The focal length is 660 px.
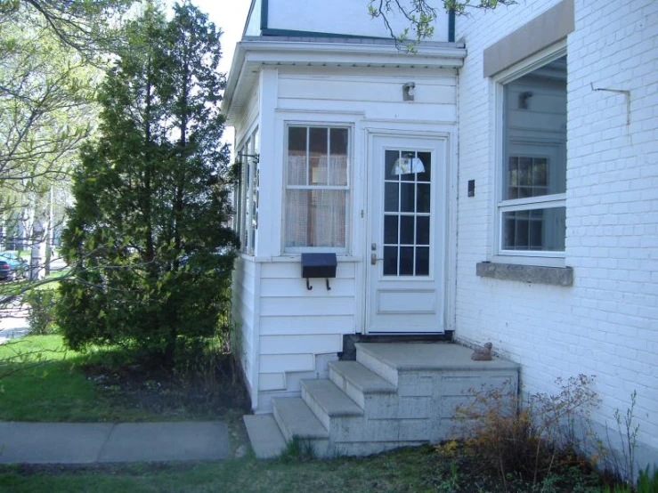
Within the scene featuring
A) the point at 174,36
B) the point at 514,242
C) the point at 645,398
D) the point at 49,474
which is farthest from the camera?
the point at 174,36

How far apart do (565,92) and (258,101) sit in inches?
126

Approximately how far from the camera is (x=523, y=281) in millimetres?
5699

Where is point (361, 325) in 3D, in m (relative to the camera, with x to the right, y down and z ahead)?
(0.35, 0.83, 6.93)

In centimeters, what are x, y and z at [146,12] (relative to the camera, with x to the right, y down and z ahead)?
(-215, -275, 772)

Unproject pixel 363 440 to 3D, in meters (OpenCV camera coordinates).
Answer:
(0.29, 1.65, 5.55)

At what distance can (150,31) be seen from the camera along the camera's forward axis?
25.1 feet

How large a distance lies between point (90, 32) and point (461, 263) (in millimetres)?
4219

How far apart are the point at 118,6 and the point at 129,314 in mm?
3353

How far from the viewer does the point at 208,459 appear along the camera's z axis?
550cm

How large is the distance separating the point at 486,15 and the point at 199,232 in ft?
12.9

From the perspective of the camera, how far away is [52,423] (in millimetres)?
6387

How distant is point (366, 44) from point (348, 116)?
74 centimetres

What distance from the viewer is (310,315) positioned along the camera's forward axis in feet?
22.3

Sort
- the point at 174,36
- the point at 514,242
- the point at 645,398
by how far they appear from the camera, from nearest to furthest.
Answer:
the point at 645,398 < the point at 514,242 < the point at 174,36

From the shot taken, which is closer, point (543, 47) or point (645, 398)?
point (645, 398)

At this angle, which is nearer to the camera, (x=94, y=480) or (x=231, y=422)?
(x=94, y=480)

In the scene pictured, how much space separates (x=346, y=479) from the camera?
4.97m

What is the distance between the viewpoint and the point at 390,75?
7.07 metres

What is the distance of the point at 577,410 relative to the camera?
497 centimetres

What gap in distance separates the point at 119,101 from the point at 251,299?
113 inches

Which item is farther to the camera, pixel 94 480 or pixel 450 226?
pixel 450 226

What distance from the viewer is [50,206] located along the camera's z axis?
47.8ft
